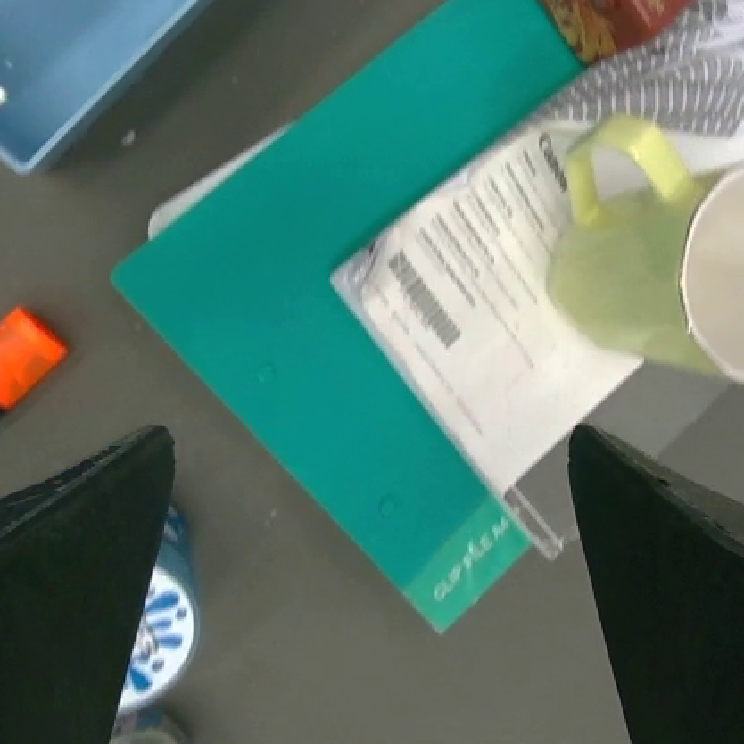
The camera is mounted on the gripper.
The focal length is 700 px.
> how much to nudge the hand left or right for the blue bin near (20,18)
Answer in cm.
13.8 left
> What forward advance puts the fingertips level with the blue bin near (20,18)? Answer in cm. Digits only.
19.1
